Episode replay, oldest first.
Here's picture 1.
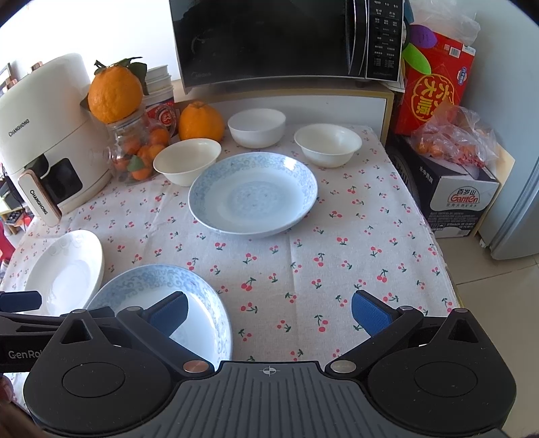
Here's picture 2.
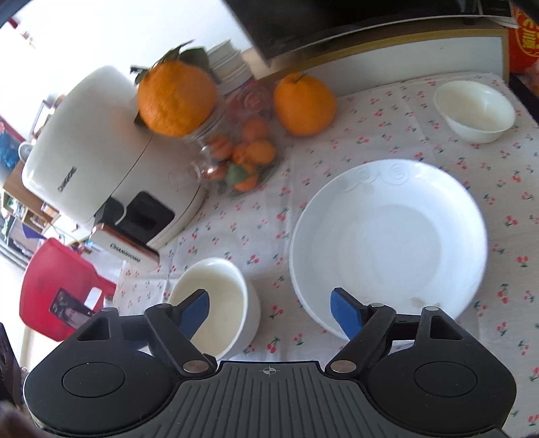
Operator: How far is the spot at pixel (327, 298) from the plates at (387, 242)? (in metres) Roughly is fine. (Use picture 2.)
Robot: 0.08 m
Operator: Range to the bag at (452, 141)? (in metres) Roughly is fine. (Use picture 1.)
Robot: 0.49 m
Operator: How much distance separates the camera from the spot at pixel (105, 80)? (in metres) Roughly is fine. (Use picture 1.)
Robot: 0.27 m
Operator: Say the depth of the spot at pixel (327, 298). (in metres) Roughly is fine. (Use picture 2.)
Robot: 0.21 m
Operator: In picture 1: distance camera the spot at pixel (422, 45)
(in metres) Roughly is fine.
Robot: 0.35 m
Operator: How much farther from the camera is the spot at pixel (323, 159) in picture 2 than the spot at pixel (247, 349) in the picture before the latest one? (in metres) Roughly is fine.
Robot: 0.11 m
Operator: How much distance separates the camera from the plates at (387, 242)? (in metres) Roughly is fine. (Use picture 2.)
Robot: 0.23 m
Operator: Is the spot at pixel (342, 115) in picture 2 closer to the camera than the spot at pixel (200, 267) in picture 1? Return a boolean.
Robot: false
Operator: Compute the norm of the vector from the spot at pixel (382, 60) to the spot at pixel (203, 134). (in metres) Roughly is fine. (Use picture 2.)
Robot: 0.32 m
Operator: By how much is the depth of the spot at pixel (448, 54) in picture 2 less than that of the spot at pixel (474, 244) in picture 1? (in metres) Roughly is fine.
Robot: 0.39 m
